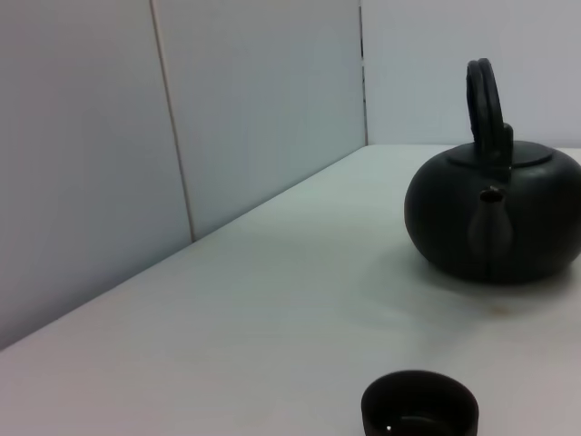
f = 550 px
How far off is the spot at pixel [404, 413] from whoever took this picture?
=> The depth at the spot at pixel [404, 413] is 0.272 m.
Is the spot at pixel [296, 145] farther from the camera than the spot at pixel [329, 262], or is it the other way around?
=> Of the spot at pixel [296, 145] and the spot at pixel [329, 262], the one with the larger depth is the spot at pixel [296, 145].
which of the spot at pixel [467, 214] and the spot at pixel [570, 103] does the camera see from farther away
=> Of the spot at pixel [467, 214] and the spot at pixel [570, 103], the one with the larger depth is the spot at pixel [570, 103].
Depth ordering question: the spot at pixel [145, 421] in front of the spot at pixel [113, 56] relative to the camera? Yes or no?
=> yes
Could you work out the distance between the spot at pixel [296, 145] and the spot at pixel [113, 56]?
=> The distance from the spot at pixel [296, 145] to the spot at pixel [113, 56] is 0.286 m.
